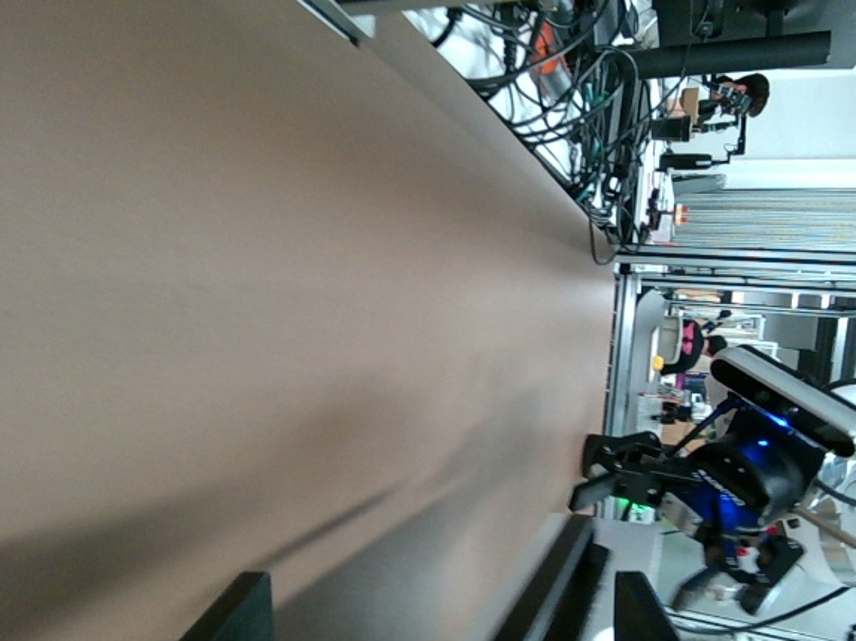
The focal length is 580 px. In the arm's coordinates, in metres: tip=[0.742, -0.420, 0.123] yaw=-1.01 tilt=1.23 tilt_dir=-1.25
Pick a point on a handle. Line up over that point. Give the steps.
Handle: at (545, 626)
Going straight down, the gripper lands at: (113, 504)
Offset right in the image ~ 0.106 m
Offset up in the image ~ -0.106 m
Image right, in the arm's axes = (cos(yaw), sin(yaw)) = (cos(-1.01), sin(-1.01)) = (0.532, -0.847)
Image up, in the arm's axes = (-sin(yaw), cos(yaw)) = (0.847, 0.532)
Move = offset right * image right + offset up * image up = 0.106 * (0.532, -0.847) + (-0.106) * (0.847, 0.532) = (-0.033, -0.146) m
Target = tip + move = (0.742, -0.420) + (-0.033, -0.146) = (0.709, -0.566) m
Length of the move = sqrt((-0.033)**2 + (-0.146)**2) = 0.150 m
Already lined up (within 0.02 m)? 0.150 >= 0.02, so no
